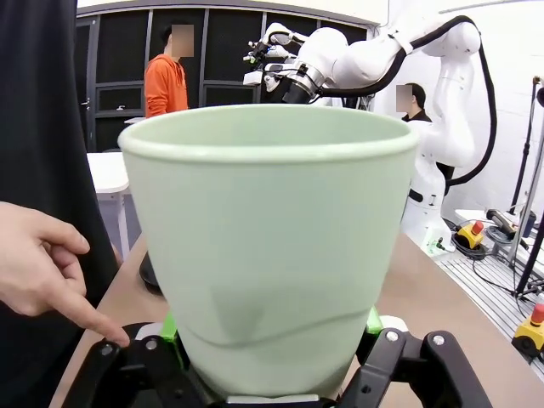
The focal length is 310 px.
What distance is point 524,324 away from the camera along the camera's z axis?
472 millimetres

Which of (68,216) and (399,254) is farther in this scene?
(399,254)

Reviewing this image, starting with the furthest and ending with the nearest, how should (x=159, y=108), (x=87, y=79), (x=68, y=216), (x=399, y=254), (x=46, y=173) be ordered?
(x=87, y=79)
(x=159, y=108)
(x=399, y=254)
(x=68, y=216)
(x=46, y=173)

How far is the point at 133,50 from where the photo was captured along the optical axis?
3.63 meters

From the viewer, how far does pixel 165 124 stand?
3.99 inches

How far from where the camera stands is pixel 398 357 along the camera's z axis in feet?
0.28

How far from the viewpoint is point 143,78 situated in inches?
151.43

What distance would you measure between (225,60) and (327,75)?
3956mm

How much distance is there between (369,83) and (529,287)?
72.2 centimetres

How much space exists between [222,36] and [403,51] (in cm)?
405.7

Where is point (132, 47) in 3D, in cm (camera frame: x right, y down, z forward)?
(-196.3, -227.5, 361.0)

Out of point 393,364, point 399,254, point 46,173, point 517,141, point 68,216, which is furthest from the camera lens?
point 517,141

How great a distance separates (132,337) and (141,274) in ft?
0.43

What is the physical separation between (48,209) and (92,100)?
14.363 feet

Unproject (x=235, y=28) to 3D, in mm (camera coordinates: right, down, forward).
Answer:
(-514, -2586, 3878)

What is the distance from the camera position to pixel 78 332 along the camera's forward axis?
0.36 metres

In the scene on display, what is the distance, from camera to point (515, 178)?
2.06 metres

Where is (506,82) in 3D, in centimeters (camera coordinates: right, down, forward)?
(215.0, -116.3, 205.9)

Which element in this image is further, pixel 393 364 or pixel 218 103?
pixel 218 103

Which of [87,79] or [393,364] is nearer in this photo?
[393,364]

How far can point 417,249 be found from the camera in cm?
61.3

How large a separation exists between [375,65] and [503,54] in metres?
2.71

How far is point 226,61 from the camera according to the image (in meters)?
4.05
